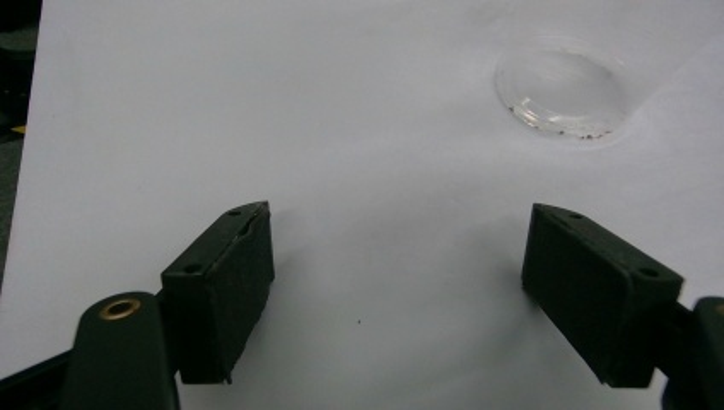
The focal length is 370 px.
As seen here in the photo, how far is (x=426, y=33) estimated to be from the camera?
0.157m

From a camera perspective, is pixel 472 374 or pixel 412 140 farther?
pixel 412 140

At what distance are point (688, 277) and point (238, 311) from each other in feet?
0.395

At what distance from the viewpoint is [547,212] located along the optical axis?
0.276 ft

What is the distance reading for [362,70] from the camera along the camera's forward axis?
14.6 cm

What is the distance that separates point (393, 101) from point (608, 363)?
0.340 ft

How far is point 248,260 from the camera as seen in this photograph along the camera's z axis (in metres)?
0.078

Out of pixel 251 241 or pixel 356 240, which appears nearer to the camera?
pixel 251 241

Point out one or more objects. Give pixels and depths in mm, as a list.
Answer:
- cup [559,89]: 138 mm

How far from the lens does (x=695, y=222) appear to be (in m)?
0.112

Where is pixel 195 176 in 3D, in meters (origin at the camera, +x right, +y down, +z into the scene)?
(-0.055, -0.010, 0.122)

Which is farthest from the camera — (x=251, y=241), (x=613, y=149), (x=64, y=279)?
(x=613, y=149)

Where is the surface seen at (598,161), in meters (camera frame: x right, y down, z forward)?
(0.079, -0.015, 0.123)

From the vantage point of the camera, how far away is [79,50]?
155 mm

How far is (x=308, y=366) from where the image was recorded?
0.093m

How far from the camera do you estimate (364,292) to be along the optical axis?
0.102 meters

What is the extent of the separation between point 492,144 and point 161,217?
0.364 feet
